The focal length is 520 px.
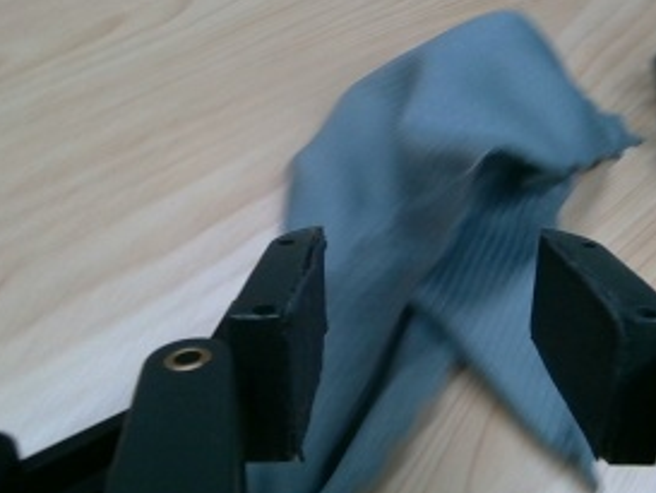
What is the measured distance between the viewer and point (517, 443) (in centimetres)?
13.7

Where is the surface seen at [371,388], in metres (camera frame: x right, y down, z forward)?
(0.011, 0.037, 0.134)

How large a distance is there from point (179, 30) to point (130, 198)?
9.1 centimetres

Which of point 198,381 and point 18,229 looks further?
point 18,229

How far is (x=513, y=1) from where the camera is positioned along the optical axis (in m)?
0.26

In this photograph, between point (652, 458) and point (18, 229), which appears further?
point (18, 229)

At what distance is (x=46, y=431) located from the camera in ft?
0.44

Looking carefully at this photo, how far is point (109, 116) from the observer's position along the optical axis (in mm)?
196

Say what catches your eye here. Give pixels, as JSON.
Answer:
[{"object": "cloth", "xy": [457, 157]}]

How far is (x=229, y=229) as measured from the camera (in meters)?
0.17

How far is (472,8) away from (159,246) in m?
0.19

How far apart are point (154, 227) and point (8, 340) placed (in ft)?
0.16

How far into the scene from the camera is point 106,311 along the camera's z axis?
0.15m

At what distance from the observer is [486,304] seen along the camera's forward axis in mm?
155

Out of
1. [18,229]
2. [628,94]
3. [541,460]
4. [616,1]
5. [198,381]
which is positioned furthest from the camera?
[616,1]

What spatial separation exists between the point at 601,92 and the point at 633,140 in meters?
0.03

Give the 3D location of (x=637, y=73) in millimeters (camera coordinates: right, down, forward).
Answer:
(145, -81, 230)

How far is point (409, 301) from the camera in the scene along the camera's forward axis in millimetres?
151
